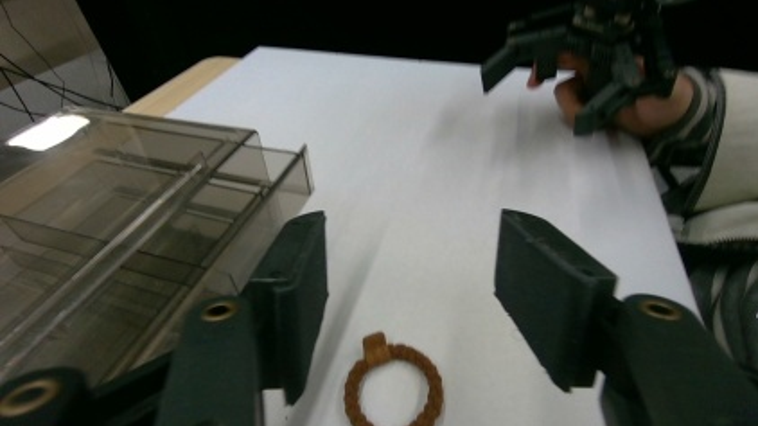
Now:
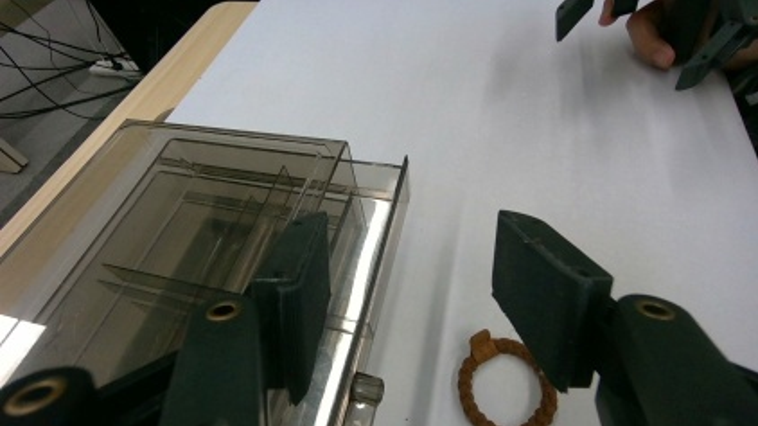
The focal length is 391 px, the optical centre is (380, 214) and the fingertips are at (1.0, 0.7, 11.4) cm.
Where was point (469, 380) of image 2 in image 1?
[358, 382]
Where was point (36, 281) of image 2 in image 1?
out of view
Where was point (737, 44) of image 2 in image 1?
[618, 100]
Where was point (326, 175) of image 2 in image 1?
[223, 157]
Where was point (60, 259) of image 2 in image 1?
out of view
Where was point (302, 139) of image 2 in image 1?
[219, 127]
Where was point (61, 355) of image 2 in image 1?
out of view
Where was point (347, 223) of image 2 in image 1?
[258, 221]
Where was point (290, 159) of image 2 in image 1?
[203, 144]
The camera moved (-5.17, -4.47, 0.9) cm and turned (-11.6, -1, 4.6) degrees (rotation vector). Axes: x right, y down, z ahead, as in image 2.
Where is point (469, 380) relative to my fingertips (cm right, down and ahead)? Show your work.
Same point in image 1: (358, 382)
Lens distortion: small
With the camera's turn undone = (358, 382) rotated by (11.6, 1, -4.6) degrees = (376, 295)
Parallax in x = 376 - 469 = -93 px
Pixels from centre = 376 - 380 = -4 px
Depth = (focal length * move right - pixels from centre * move ahead) / parallax = (391 * (-5.17) - (-4) * 0.9) / (-93) = (-2021.47 - (-3.6)) / (-93) = -2017.87 / (-93) = 21.7 cm
Right of the camera = (x - centre x) * depth / focal length = (469 - 380) * 21.7 / 391 = 4.9 cm
Down from the camera = (y - centre y) * depth / focal length = (380 - 214) * 21.7 / 391 = 9.2 cm
Offset = (right, down, depth) - fingertips = (4.9, 9.2, 21.7) - (1.0, 0.7, 11.4) = (3.9, 8.5, 10.3) cm
Between the fingers? no
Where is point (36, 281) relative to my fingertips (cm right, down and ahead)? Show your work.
Same point in image 1: out of view, so can't triangulate
Depth by eye: about 18.2 cm
Right of the camera: about -16.2 cm
Down from the camera: about 3.1 cm
Offset = (right, down, depth) - fingertips = (-16.2, 3.1, 18.2) - (1.0, 0.7, 11.4) = (-17.2, 2.4, 6.8) cm
Between the fingers? no
